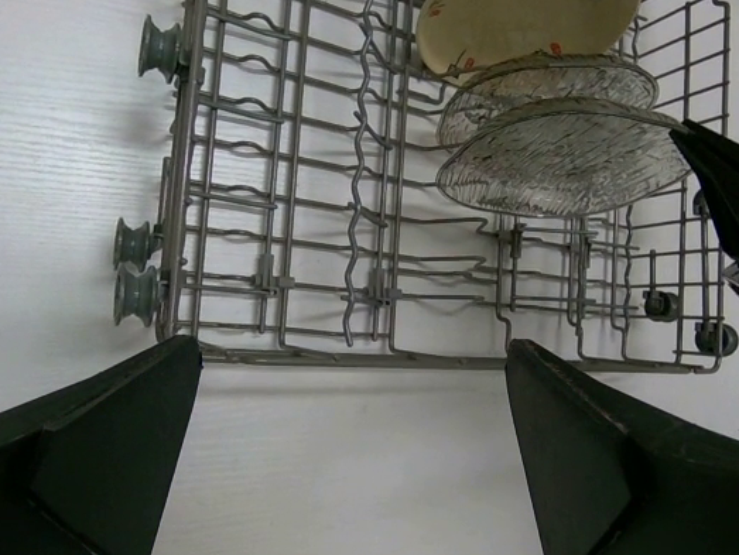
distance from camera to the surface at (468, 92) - 36 cm.
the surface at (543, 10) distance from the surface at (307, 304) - 27 cm.
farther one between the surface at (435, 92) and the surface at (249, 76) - The surface at (435, 92).
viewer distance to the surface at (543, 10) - 39 cm.
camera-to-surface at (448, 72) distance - 44 cm.
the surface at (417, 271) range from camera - 43 cm.
